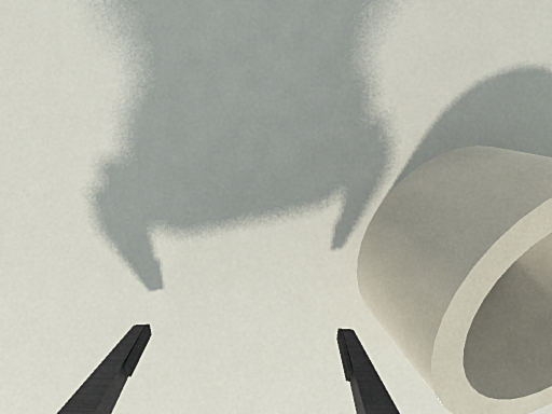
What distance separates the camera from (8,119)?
0.281 feet

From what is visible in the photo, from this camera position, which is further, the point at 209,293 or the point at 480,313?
the point at 480,313

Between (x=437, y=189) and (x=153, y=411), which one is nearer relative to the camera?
(x=437, y=189)

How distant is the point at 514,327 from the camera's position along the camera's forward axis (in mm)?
139

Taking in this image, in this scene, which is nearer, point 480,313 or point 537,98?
point 537,98

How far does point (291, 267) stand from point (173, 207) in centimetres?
5.4

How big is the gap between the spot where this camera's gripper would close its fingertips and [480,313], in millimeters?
125

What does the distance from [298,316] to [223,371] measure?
1.68 inches

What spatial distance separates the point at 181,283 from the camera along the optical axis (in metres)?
0.117

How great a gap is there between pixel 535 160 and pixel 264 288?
0.108 metres

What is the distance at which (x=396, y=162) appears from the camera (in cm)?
12.1

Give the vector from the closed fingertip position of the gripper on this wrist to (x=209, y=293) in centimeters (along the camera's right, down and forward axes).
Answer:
(-1.6, -0.8, 1.7)

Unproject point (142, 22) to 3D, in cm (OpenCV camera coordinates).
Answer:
(-3.8, -5.3, 8.5)

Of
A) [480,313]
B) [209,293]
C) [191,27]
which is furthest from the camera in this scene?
[480,313]

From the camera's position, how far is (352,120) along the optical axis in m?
0.110

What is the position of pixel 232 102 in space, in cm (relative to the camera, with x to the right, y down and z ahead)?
(-1.4, -3.4, 9.8)

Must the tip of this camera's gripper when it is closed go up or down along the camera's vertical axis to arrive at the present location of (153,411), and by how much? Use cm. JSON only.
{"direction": "down", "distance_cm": 5.0}

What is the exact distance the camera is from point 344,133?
11.1 centimetres

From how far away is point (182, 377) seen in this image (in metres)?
0.133

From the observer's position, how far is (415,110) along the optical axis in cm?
11.5

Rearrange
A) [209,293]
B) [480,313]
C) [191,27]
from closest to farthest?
[191,27] < [209,293] < [480,313]

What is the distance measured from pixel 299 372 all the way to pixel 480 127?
0.457 ft

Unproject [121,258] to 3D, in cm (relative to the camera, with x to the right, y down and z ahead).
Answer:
(-5.6, 1.8, 10.8)

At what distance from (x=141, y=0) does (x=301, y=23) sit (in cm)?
4.7

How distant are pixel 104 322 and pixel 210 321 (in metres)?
0.040

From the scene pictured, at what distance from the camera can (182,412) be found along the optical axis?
5.52 inches

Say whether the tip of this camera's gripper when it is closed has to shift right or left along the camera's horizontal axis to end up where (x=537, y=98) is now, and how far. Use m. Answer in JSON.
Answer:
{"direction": "right", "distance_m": 0.121}
